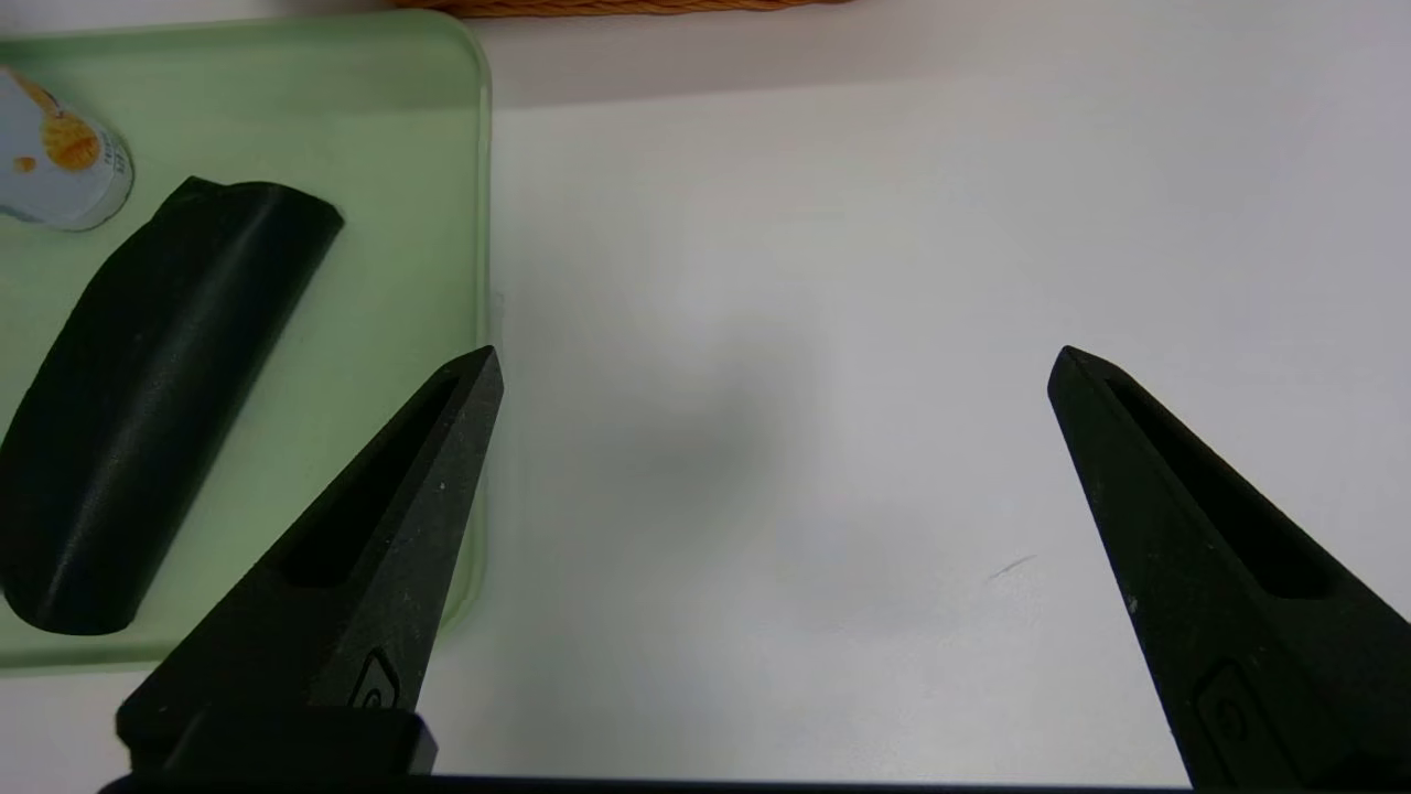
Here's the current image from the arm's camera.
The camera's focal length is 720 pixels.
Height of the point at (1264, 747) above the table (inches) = 8.3
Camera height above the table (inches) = 11.0
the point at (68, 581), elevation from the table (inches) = 1.5
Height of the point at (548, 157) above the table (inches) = 0.0
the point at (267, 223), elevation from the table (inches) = 1.5
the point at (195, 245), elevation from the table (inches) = 1.7
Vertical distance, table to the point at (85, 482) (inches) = 1.6
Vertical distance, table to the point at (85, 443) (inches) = 1.6
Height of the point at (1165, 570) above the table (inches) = 7.8
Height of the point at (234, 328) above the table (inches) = 1.2
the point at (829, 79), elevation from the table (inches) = 0.0
